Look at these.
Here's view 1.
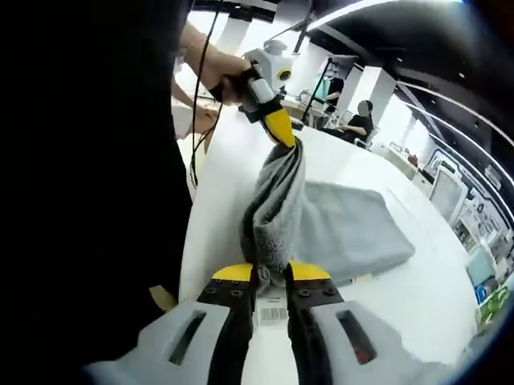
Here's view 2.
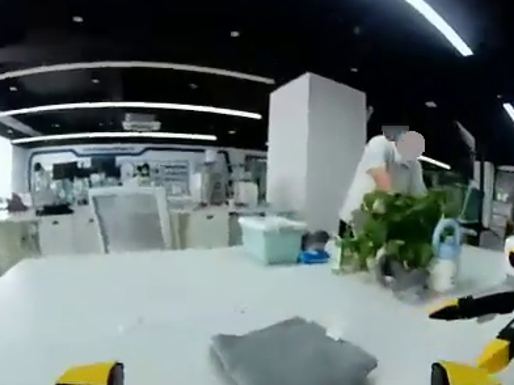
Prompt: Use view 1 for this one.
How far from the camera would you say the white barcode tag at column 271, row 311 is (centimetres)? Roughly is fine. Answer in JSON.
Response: {"estimate_cm": 11}

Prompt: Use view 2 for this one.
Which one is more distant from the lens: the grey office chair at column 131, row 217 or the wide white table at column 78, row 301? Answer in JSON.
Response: {"estimate": "grey office chair"}

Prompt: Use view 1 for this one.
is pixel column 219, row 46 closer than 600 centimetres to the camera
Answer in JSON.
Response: {"estimate": true}

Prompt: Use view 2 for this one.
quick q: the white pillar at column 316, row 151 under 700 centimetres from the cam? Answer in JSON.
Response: {"estimate": true}

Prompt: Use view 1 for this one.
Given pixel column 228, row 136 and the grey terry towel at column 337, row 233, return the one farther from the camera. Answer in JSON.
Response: {"estimate": "pixel column 228, row 136"}

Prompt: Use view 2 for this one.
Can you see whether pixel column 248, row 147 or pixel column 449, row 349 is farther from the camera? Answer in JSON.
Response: {"estimate": "pixel column 248, row 147"}

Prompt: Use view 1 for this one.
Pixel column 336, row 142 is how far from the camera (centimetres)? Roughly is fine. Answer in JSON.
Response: {"estimate_cm": 73}

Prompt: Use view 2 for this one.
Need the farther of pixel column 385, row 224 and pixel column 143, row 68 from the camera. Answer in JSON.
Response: {"estimate": "pixel column 143, row 68"}

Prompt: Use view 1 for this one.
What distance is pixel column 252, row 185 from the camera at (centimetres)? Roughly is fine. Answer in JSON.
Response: {"estimate_cm": 25}

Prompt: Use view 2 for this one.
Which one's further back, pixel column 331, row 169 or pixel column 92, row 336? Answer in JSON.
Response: {"estimate": "pixel column 331, row 169"}

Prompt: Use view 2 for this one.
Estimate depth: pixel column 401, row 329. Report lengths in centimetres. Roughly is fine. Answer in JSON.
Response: {"estimate_cm": 44}

